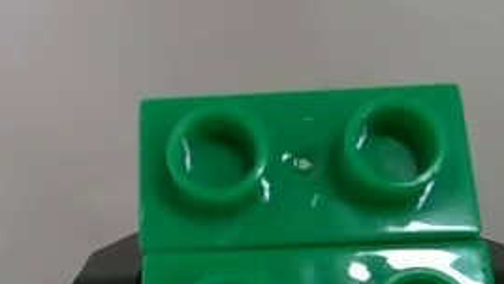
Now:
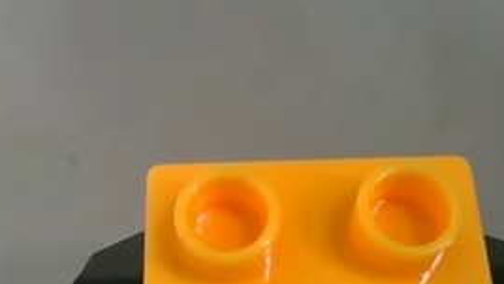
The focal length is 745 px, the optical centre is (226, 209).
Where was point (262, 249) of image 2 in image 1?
moved
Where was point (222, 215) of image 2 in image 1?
moved
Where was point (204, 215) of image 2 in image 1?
moved
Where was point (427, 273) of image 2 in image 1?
moved
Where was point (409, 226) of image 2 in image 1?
moved
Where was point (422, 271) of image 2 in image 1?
moved
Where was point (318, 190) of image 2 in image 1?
moved
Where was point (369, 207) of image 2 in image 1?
moved
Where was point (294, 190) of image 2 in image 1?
moved
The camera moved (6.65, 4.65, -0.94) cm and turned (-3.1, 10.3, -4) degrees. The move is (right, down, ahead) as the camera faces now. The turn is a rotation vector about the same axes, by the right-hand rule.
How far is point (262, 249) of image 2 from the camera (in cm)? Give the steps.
Same point in image 1: it moved, so can't triangulate
Depth by eye ≈ 7.3 cm
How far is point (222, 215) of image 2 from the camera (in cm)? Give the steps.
Same point in image 1: it moved, so can't triangulate
Depth by eye ≈ 7.8 cm
